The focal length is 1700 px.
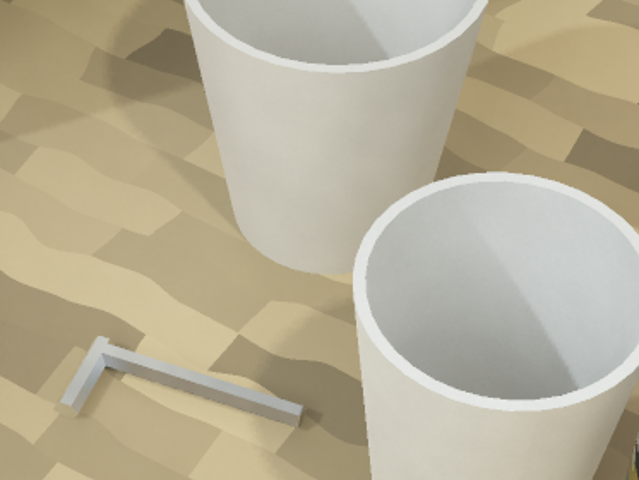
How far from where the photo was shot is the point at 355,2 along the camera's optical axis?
0.554m

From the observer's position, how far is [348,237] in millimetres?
534

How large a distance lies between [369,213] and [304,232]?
22 millimetres

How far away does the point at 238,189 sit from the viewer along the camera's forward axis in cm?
53.7

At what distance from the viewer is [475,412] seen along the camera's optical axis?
38.2 centimetres

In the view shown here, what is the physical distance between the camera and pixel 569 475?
41.4 cm

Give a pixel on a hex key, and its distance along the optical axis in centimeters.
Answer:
(173, 379), 51.6 centimeters

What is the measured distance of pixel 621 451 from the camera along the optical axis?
50.8cm

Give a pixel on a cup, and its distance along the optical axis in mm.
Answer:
[331, 9], 556 mm

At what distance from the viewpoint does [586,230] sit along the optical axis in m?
0.425

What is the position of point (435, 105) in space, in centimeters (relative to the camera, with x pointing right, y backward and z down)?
(3.4, -49.8, -3.9)

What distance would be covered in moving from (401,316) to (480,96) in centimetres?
18.1

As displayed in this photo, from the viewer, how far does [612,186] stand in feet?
1.901

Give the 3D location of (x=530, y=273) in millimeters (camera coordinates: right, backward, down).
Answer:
(55, -444, 9)
